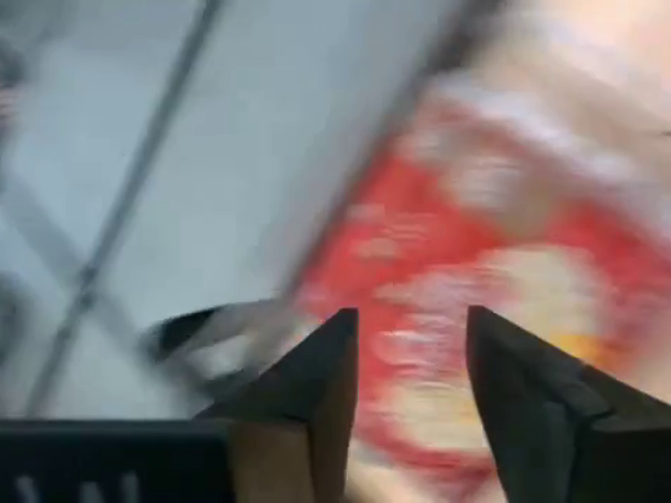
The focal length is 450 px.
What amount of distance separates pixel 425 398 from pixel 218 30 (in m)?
0.30

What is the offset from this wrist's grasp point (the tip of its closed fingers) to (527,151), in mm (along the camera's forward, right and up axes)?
(127, 84, 74)

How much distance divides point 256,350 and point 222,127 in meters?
0.17

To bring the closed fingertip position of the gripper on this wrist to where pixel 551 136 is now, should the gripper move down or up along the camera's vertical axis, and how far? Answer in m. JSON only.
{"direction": "up", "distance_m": 0.082}

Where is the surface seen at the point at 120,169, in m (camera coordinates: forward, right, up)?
(0.423, -0.192, 0.073)

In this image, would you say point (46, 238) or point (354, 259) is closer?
point (354, 259)

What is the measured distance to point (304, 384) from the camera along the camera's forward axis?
69mm

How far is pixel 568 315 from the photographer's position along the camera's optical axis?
0.22 m

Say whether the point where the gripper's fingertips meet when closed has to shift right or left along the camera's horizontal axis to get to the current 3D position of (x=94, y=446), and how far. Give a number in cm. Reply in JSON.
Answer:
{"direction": "left", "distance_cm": 3.8}

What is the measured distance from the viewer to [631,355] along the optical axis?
0.728 feet

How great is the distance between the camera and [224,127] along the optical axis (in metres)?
0.35

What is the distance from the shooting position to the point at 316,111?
1.008 ft

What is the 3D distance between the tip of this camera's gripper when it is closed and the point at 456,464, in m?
0.20

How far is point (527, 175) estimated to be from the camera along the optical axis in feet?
0.76

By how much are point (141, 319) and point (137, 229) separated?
8.1 centimetres

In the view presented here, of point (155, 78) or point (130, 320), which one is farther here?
point (130, 320)

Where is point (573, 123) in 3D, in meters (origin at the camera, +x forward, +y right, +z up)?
(0.230, 0.126, 0.068)

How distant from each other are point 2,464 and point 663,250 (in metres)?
0.25

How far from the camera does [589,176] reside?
0.722ft

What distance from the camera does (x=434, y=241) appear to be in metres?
0.26

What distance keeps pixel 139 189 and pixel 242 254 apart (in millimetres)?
132

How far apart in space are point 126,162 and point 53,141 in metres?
0.11

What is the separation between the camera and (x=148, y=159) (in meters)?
0.40

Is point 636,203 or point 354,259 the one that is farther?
point 354,259

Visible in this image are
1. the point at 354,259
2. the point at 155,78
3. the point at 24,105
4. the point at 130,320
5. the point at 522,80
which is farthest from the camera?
the point at 24,105

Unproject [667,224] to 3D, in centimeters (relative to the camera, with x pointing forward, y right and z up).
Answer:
(21.1, 16.5, 1.4)

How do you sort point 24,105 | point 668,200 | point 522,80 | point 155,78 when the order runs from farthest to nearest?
point 24,105 → point 155,78 → point 522,80 → point 668,200
